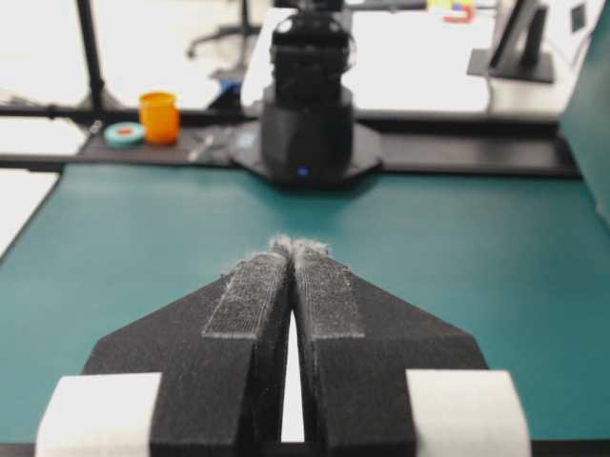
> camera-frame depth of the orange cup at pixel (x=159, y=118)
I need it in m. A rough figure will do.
approx. 0.79 m
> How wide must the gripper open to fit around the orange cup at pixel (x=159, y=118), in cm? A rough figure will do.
approx. 5 cm
